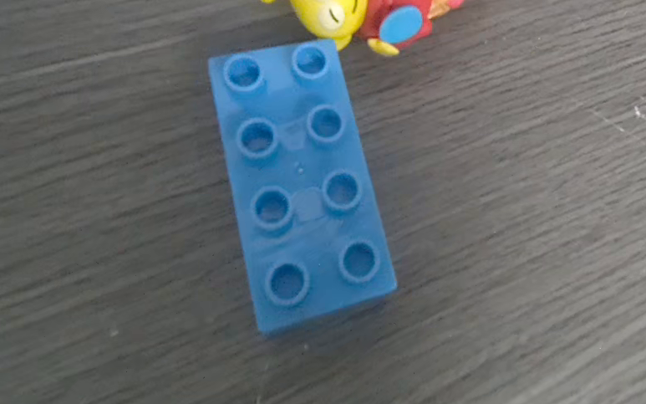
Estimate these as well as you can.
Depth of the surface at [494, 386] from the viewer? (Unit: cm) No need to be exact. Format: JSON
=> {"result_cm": 15}
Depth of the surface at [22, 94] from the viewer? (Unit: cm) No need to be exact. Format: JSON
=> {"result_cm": 17}
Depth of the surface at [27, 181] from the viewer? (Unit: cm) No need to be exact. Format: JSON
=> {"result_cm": 16}
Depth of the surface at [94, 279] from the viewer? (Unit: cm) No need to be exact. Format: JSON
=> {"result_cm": 16}
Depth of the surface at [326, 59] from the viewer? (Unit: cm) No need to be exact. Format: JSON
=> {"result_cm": 14}
